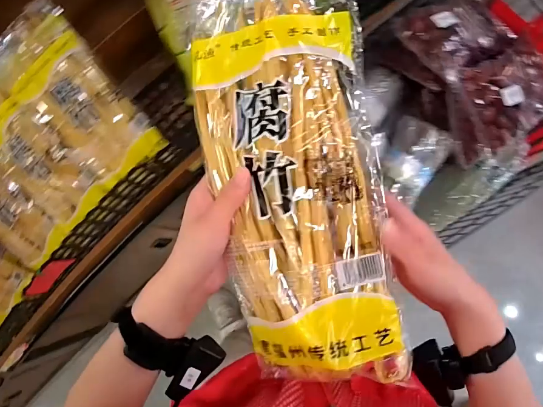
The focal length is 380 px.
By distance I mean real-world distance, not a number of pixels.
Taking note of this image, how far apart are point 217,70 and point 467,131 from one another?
0.527m

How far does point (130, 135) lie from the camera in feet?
2.075

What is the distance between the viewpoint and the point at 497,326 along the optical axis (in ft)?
0.921

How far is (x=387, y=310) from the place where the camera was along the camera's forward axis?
278 millimetres

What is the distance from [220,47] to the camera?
30.4cm

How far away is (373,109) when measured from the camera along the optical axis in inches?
26.40

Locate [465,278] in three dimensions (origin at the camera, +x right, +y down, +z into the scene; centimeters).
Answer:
(16.0, 6.1, 27.6)

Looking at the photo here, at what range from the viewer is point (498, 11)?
659 millimetres

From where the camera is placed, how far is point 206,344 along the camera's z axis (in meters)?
0.329

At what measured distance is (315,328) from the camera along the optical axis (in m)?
0.284

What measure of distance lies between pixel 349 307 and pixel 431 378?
0.119 metres

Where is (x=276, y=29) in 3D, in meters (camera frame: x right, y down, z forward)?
(0.002, -0.142, 0.282)

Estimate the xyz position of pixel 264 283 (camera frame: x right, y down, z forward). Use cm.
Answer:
(-0.6, 6.5, 30.0)

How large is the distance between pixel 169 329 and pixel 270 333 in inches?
3.52

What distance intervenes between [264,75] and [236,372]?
34.7 centimetres

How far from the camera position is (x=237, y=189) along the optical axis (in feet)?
0.979
